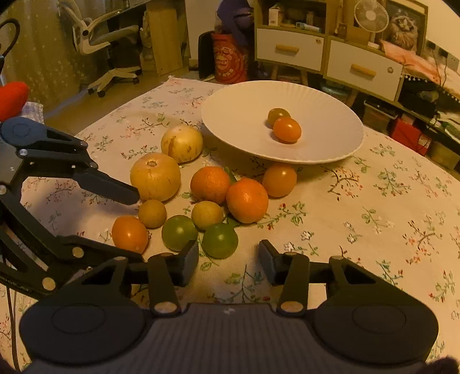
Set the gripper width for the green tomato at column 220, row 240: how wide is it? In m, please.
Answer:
0.029 m.
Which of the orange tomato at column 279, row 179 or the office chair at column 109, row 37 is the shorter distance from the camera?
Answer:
The orange tomato.
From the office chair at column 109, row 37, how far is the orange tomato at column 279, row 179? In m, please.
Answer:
1.782 m.
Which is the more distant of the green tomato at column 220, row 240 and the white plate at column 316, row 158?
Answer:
The white plate.
